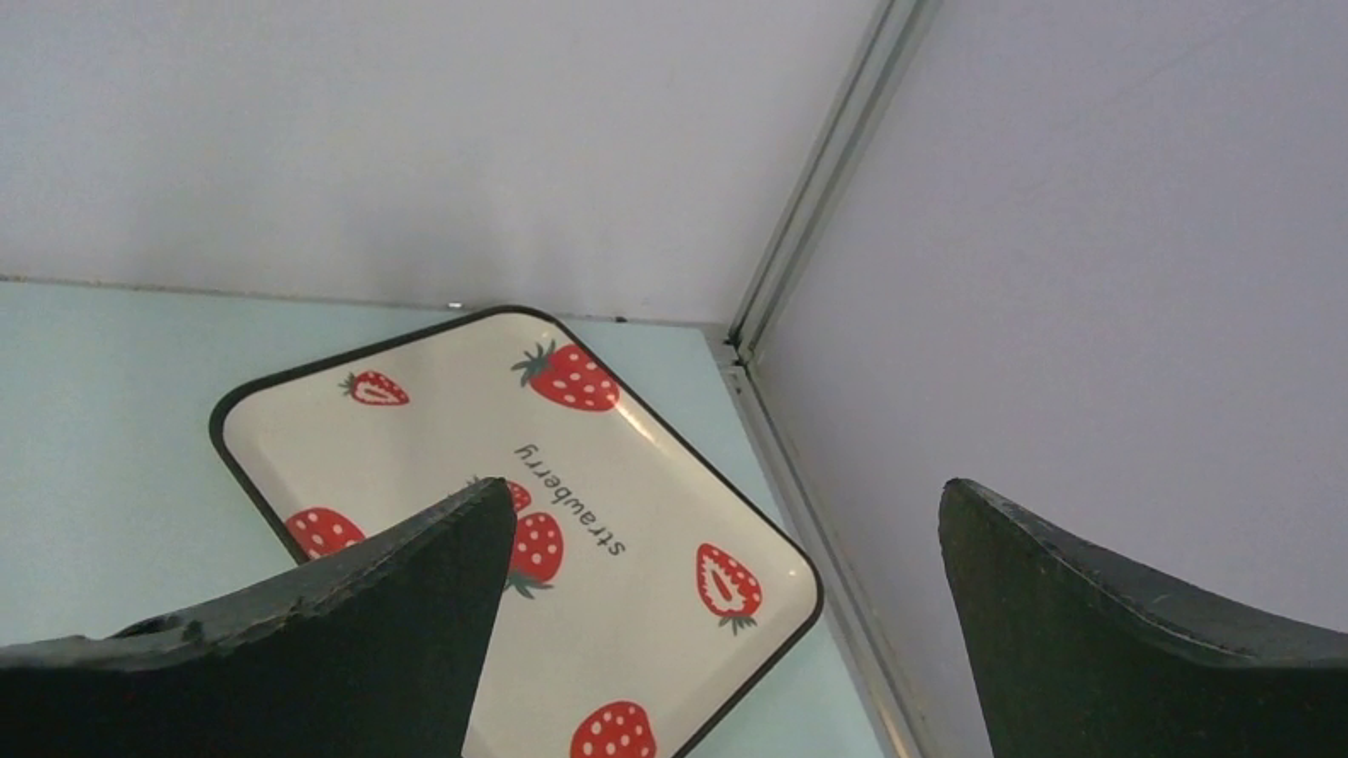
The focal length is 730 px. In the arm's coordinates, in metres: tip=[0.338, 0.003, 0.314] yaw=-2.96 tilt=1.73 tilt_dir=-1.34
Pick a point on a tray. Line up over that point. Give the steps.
Tray: at (664, 588)
Spot straight below the gripper: below the picture
Error right in the picture ≈ 0.047 m
Error up in the picture ≈ 0.186 m
Picture right, in the arm's axes = (cos(yaw), sin(yaw)) = (cos(-2.96), sin(-2.96)) = (-0.984, -0.181)
Picture up, in the arm's axes = (-sin(yaw), cos(yaw)) = (0.181, -0.984)
Move = error right * picture right + error up * picture up = 0.047 * (-0.984, -0.181) + 0.186 * (0.181, -0.984) = (-0.013, -0.192) m
New position = tip + move = (0.338, 0.003) + (-0.013, -0.192) = (0.325, -0.189) m
Distance to move = sqrt((-0.013)^2 + (-0.192)^2) = 0.192 m
Already lined up (within 0.02 m)? 0.192 >= 0.02, so no
